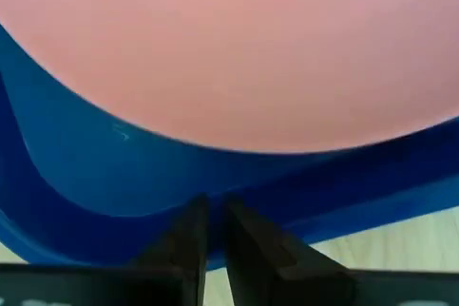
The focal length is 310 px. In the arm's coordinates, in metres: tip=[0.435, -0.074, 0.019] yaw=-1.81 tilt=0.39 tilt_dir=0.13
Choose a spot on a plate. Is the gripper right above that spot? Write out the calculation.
Plate: at (259, 56)
Where the gripper would land: (216, 200)
Offset right in the picture ~ 0.017 m
Offset up in the picture ~ 0.056 m
Picture right, in the arm's axes = (cos(yaw), sin(yaw)) = (cos(-1.81), sin(-1.81)) = (-0.237, -0.972)
Picture up, in the arm's axes = (-sin(yaw), cos(yaw)) = (0.972, -0.237)
Move = offset right * picture right + offset up * picture up = 0.017 * (-0.237, -0.972) + 0.056 * (0.972, -0.237) = (0.050, -0.030) m
Target = tip + move = (0.435, -0.074) + (0.050, -0.030) = (0.485, -0.104) m
Length of the move = sqrt(0.050**2 + (-0.030)**2) = 0.058 m
Lined up (within 0.02 m)? 0.058 >= 0.02, so no
